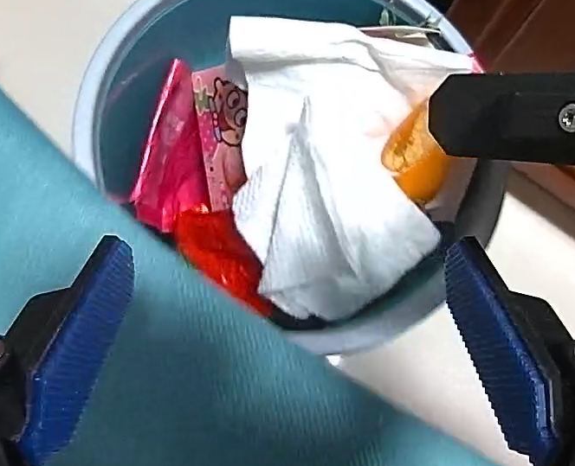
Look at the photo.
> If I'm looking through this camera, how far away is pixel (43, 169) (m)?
roughly 0.196 m
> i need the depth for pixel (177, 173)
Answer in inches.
roughly 14.8 in
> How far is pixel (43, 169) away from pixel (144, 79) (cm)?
roughly 13.3 cm
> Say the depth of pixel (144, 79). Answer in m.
roughly 0.309 m
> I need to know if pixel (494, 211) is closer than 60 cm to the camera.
yes
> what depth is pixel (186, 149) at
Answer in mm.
roughly 378 mm
